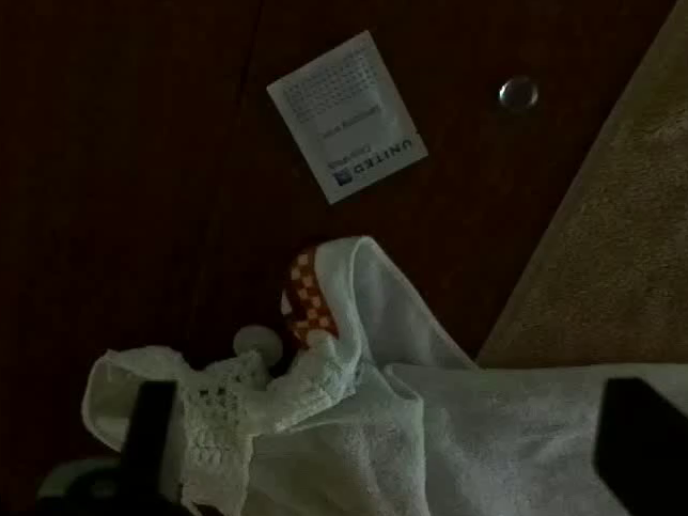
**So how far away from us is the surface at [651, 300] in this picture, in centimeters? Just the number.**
51.1

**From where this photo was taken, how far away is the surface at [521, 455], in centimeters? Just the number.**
54.2

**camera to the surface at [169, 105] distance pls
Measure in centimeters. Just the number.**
45.2

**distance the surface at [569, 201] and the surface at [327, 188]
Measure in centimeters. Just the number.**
14.2

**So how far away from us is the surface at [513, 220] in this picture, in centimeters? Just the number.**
49.0

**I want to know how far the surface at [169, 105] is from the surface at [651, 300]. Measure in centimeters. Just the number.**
31.7

